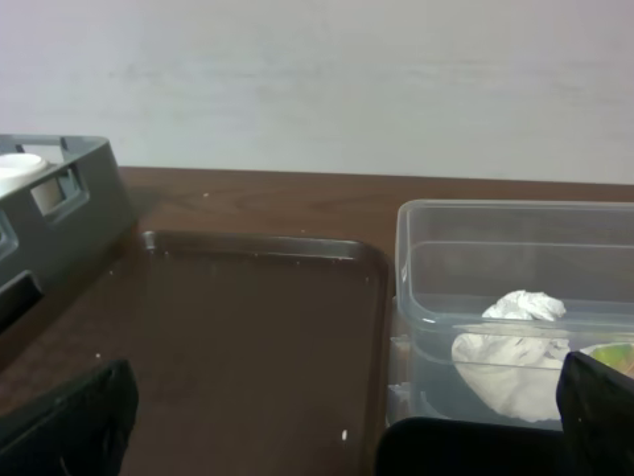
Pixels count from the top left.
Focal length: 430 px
| distance camera to the surface at <124, 144> | 68 cm. |
| depth order the surface at <420, 140> vs the surface at <38, 177> - farther | The surface at <420, 140>. |
| real distance the surface at <245, 140> to the surface at <38, 177> | 29 cm. |
